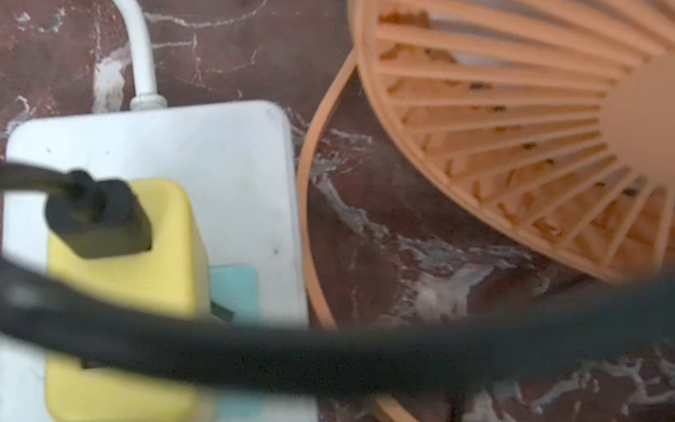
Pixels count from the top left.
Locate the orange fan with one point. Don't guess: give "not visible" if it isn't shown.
(670, 105)
